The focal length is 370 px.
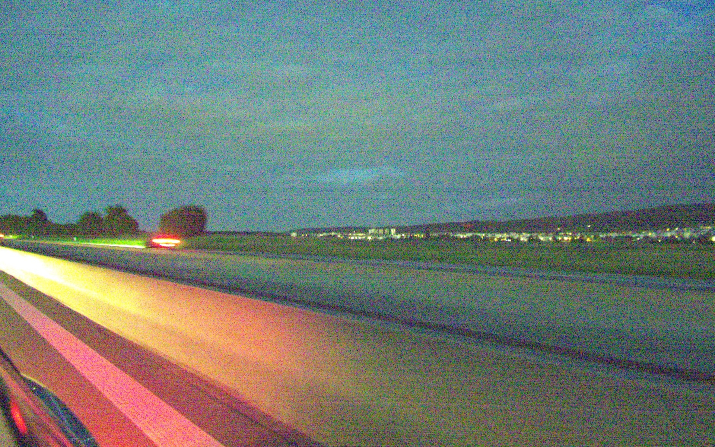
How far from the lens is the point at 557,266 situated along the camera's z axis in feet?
62.2

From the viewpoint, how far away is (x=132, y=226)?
237 feet

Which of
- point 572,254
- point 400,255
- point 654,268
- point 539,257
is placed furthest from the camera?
point 400,255

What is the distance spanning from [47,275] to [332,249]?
2265 centimetres

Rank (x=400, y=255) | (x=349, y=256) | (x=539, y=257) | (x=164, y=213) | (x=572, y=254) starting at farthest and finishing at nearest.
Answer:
(x=164, y=213) → (x=349, y=256) → (x=400, y=255) → (x=572, y=254) → (x=539, y=257)

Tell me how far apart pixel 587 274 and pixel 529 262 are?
371 centimetres

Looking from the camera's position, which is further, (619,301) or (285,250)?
(285,250)

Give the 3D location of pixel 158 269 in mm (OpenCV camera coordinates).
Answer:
(-6497, 1547, 12466)

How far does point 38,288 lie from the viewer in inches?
357

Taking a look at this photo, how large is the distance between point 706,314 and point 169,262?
12.7m

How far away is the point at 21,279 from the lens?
10.9 meters

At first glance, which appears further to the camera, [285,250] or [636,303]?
[285,250]

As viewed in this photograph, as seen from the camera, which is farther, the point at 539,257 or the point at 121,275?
the point at 539,257

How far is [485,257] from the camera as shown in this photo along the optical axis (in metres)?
23.9

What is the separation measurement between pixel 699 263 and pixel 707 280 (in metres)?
2.84

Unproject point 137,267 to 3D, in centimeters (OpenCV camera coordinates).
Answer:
(-789, 161, 1365)

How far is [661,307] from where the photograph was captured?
397 centimetres

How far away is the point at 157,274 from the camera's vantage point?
40.0ft

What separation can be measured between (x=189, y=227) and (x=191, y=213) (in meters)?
2.17

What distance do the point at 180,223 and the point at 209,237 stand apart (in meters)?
4.90

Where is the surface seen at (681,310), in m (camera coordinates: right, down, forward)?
(3.42, 0.89, 3.85)

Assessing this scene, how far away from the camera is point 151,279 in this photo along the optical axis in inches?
454

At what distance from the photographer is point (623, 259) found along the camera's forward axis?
19.7 m
